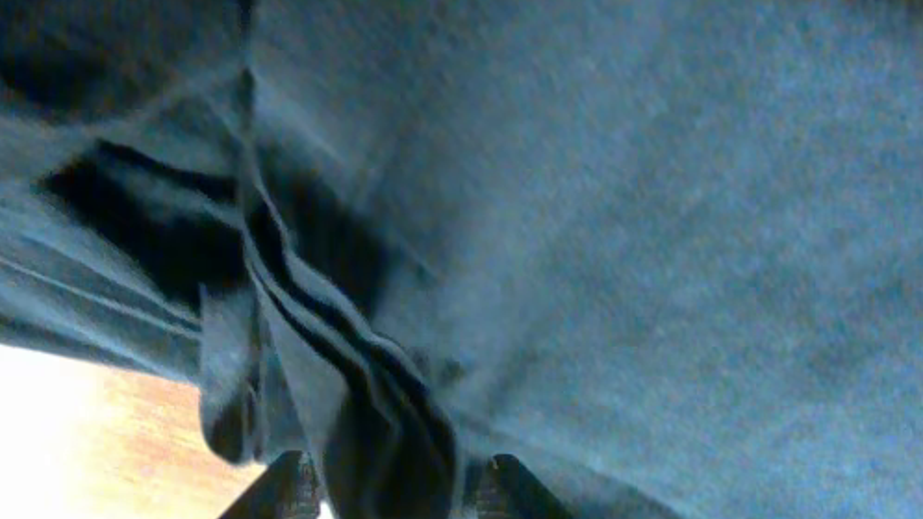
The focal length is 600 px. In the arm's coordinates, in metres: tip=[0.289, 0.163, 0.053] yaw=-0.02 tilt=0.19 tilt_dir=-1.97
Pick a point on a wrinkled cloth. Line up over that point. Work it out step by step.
Wrinkled cloth: pixel (345, 210)
Going straight down, the gripper lands at: (410, 308)
Offset right in the picture ≈ -0.013 m
Offset up in the picture ≈ 0.022 m
Picture right, in the arm's axes = (cos(yaw), sin(yaw)) = (cos(-0.02), sin(-0.02)) = (1.000, -0.020)
Picture up, in the arm's axes = (-sin(yaw), cos(yaw)) = (0.020, 1.000)
Move = offset right × picture right + offset up × picture up = -0.013 × (1.000, -0.020) + 0.022 × (0.020, 1.000) = (-0.013, 0.022) m
Goal = tip + move = (0.289, 0.163) + (-0.013, 0.022) = (0.276, 0.185) m
Distance to move = √((-0.013)² + 0.022²) = 0.026 m
Lined up before moving (within 0.02 m)? 0.026 ≥ 0.02, so no
